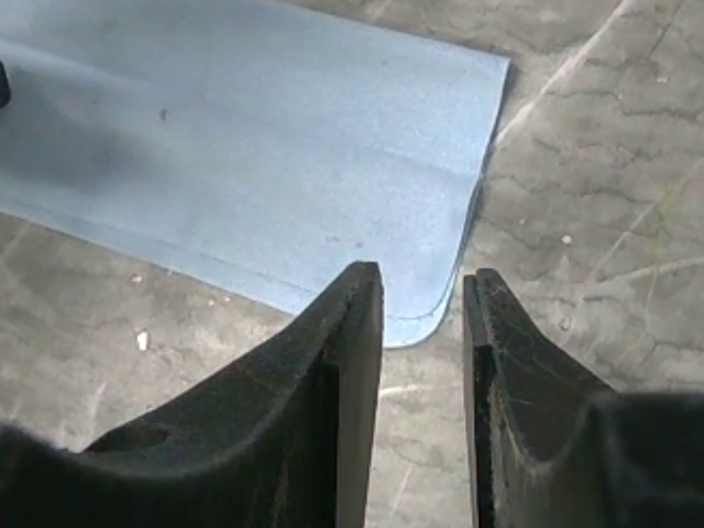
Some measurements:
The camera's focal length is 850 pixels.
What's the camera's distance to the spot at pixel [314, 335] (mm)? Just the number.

112

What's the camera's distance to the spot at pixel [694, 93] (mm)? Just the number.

166

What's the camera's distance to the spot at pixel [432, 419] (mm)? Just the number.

195

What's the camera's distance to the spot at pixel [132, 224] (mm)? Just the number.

212

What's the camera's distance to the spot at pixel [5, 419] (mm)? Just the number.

232

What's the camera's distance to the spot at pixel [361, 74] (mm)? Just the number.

188

